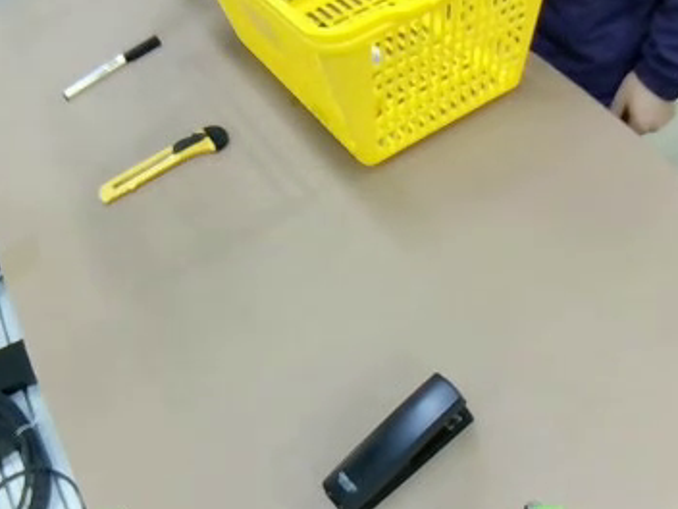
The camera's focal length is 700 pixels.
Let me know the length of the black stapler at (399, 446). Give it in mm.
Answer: 113
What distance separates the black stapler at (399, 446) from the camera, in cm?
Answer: 45.8
